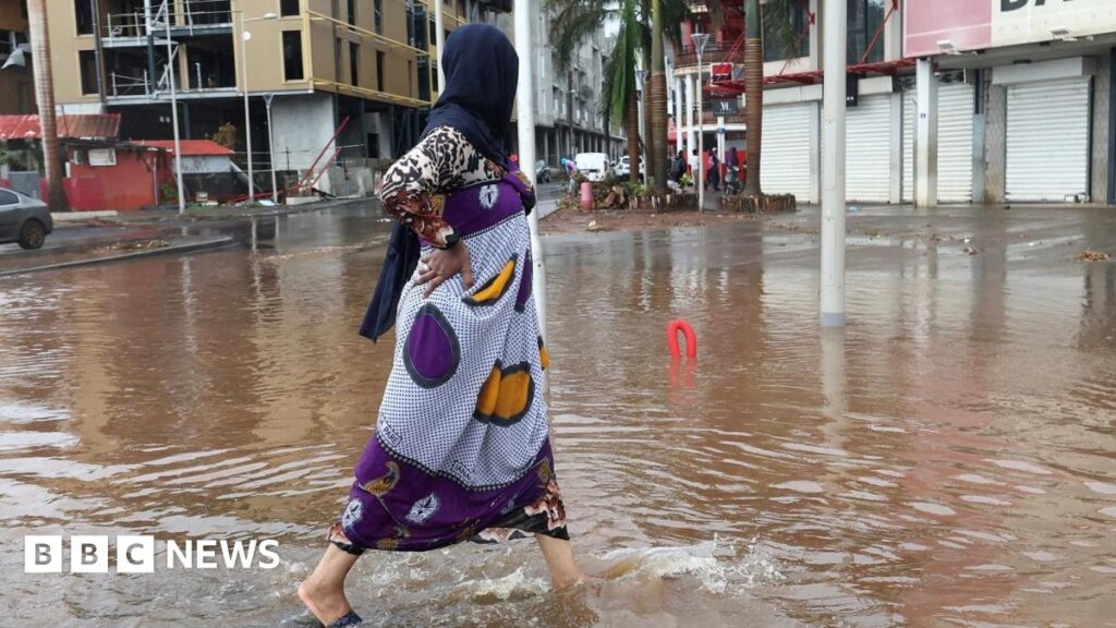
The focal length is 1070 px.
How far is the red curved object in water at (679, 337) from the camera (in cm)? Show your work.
Edge pixels: (679, 318), (679, 359)
Real size ≈ 29.0 cm
Apparent size = 359 - 318 = 41 px
Depth = focal length · real size / apparent size = 1070 · 29.0 / 41 = 756.8 cm
